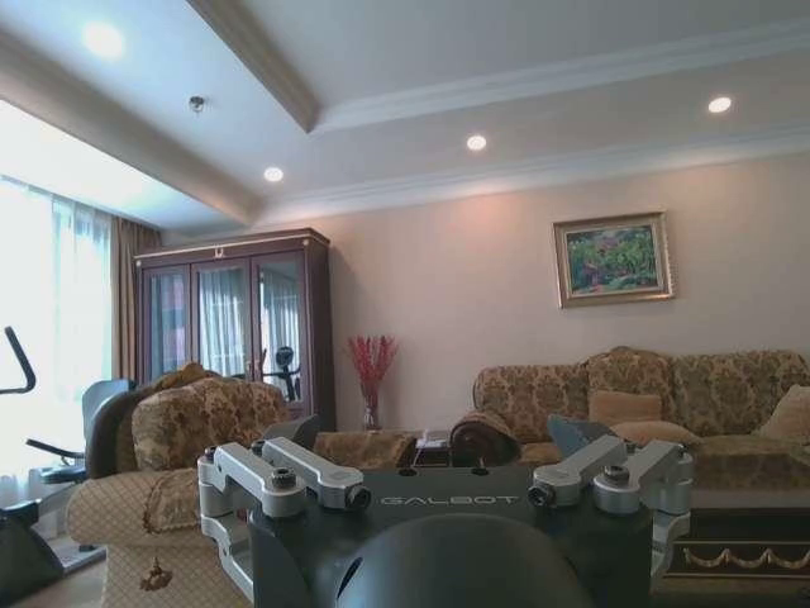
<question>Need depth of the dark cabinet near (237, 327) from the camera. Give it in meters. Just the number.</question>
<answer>3.78</answer>
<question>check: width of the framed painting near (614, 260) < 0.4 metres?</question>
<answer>No.</answer>
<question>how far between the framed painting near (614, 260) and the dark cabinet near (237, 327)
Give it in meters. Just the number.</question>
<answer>2.84</answer>
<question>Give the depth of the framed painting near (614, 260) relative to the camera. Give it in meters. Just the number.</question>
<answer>3.60</answer>
